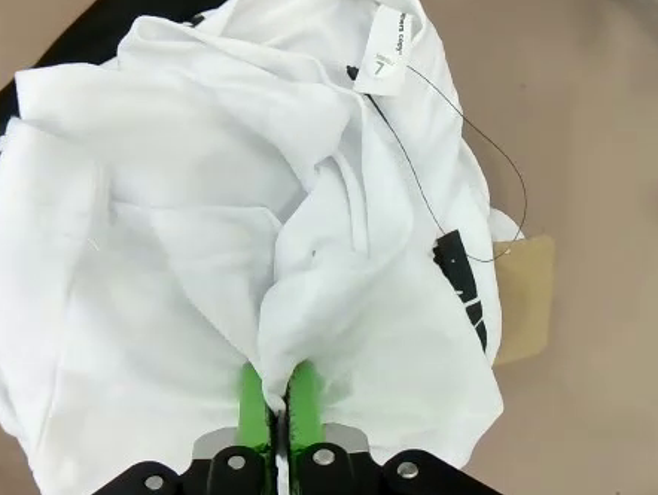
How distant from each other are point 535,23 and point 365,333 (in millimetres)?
205

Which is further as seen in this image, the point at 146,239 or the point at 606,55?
the point at 606,55

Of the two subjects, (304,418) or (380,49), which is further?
(380,49)

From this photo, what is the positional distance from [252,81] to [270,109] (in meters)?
0.011

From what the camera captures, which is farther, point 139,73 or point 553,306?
point 553,306

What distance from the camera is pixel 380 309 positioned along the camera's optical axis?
5.72 inches

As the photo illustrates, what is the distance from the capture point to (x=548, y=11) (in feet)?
0.838

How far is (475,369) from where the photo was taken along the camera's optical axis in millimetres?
169

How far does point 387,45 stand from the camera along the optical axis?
16.4cm

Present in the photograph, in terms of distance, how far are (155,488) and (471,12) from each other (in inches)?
10.01

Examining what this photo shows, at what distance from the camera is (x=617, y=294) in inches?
11.28

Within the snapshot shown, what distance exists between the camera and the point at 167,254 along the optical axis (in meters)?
0.142

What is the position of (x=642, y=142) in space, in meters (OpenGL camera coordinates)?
(0.182, 0.058, -0.272)

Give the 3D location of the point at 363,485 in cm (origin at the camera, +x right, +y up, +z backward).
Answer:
(0.8, -4.7, -10.0)

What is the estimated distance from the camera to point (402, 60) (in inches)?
6.56

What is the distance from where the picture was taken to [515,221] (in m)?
0.274

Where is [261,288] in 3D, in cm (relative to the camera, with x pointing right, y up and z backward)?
(-1.8, -1.1, -14.3)

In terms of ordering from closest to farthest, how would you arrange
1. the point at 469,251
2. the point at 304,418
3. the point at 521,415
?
the point at 304,418 < the point at 469,251 < the point at 521,415

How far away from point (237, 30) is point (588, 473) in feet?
1.092

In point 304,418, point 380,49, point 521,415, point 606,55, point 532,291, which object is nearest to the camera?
point 304,418

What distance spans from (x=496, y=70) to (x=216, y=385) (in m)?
0.209

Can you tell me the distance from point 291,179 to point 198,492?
0.274 ft

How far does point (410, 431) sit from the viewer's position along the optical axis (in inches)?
6.41
